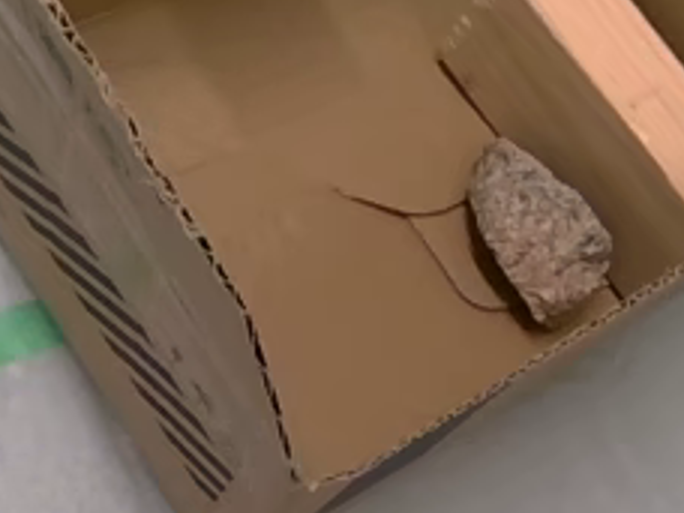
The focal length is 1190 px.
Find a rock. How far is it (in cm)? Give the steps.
Location: (544, 232)
Edge pixels: (488, 149), (584, 297)
Apparent size = sqrt((584 - 488)**2 + (297 - 149)**2) = 176 px
True size ~ 6.8 cm
Depth = focal length * true size / apparent size = 1190 * 6.8 / 176 = 46.0 cm
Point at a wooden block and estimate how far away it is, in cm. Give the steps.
Location: (565, 67)
Edge pixels: (541, 160), (673, 57)
Apparent size = sqrt((673 - 541)**2 + (160 - 57)**2) = 167 px
True size ~ 5.9 cm
Depth = focal length * true size / apparent size = 1190 * 5.9 / 167 = 42.0 cm
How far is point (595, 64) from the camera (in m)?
0.414
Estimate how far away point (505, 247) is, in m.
0.431
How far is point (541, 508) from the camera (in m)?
0.425
